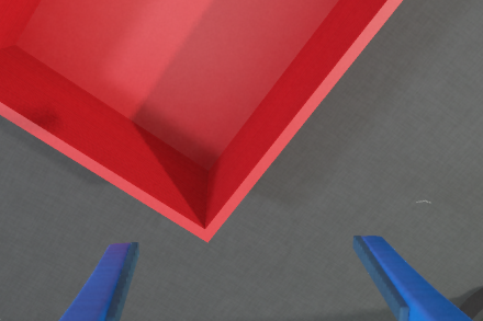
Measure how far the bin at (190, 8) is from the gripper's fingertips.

about 20.3 cm

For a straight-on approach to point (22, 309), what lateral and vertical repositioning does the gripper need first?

17.5 cm to the left, 17.7 cm down

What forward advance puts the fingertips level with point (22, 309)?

about 20.6 cm

